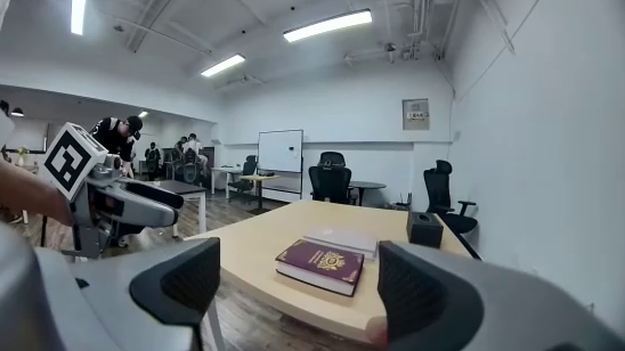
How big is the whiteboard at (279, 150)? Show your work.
Actual span ≈ 86.4 cm
Opposite edges: (279, 169), (281, 131)
Apparent span = √((281 - 279)² + (169 - 131)²) = 38 px
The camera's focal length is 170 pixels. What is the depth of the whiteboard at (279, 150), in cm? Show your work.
Depth = focal length · actual span / apparent span = 170 · 86.4 / 38 = 386.5 cm
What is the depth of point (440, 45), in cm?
205.1
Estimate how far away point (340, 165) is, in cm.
197.3
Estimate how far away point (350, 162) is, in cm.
328.7
